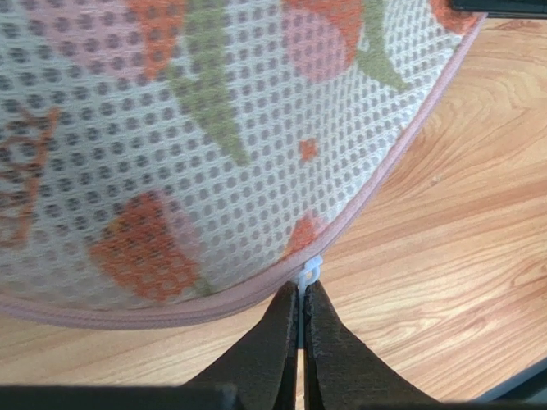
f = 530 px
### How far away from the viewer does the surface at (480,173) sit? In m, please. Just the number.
0.215

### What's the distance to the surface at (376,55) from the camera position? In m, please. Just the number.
0.129

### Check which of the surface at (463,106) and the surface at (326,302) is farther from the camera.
surface at (463,106)

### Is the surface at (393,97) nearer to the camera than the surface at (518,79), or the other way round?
surface at (393,97)

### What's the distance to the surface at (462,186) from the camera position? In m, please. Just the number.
0.212

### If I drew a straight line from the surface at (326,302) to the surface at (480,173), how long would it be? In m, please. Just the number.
0.120

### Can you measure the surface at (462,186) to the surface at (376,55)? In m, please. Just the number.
0.102

